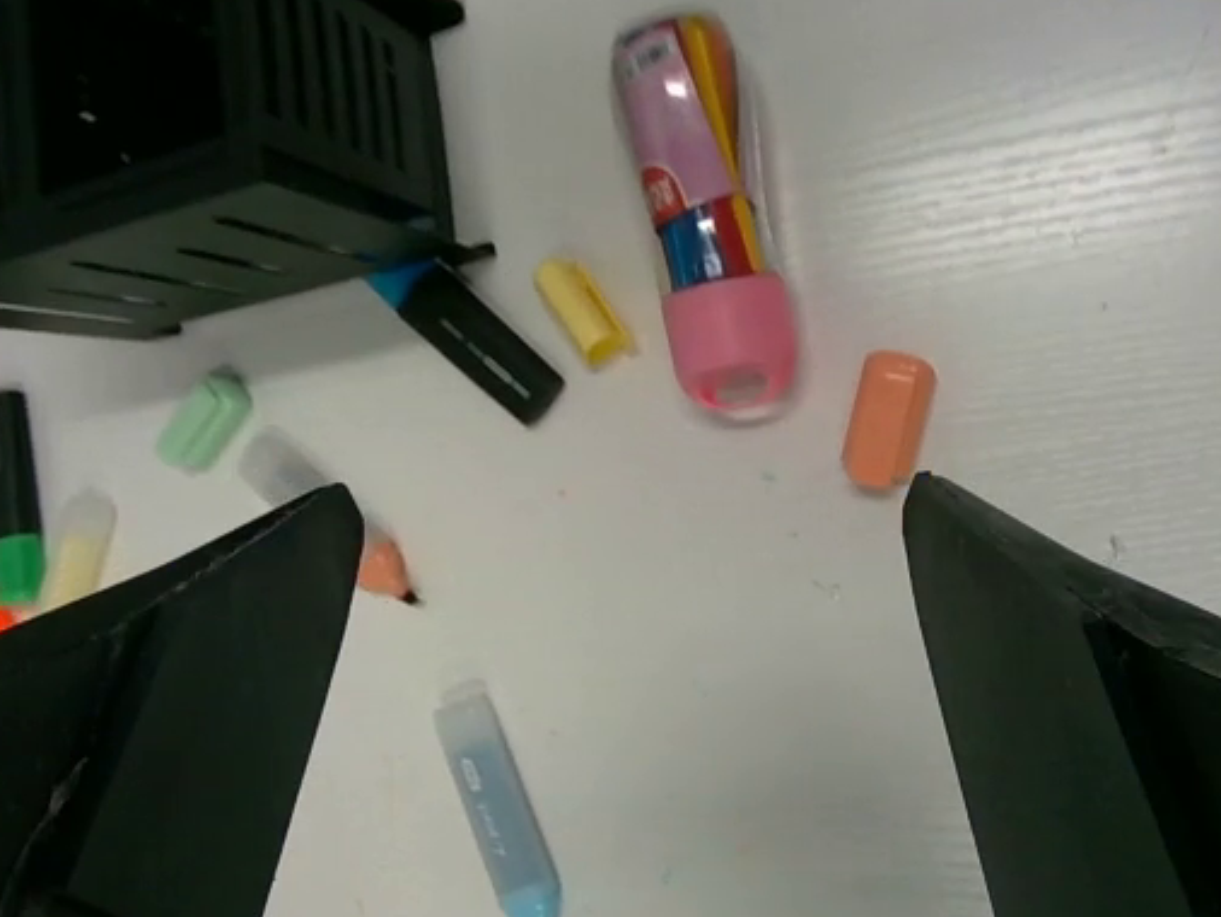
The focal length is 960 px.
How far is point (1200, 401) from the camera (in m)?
0.30
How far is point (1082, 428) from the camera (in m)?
0.31
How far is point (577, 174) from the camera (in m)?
0.37
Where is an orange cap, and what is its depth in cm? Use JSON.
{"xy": [896, 387], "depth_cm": 31.2}
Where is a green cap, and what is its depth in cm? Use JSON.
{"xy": [18, 563], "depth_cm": 45.1}
